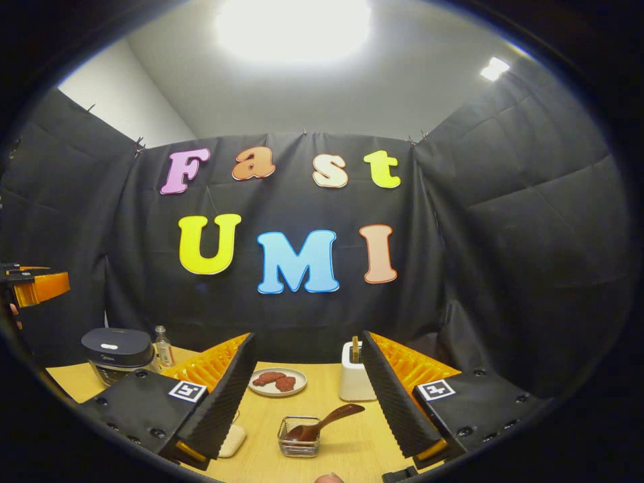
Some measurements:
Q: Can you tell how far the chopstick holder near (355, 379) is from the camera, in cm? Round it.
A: Approximately 44cm
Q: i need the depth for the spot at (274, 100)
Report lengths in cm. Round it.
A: Approximately 209cm
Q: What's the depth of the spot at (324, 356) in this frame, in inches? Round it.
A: Approximately 34in
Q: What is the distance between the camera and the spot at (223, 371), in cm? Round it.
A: Approximately 8cm
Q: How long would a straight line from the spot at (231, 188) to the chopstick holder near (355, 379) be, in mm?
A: Approximately 1082mm
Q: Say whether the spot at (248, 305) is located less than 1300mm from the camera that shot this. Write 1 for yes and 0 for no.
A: 1
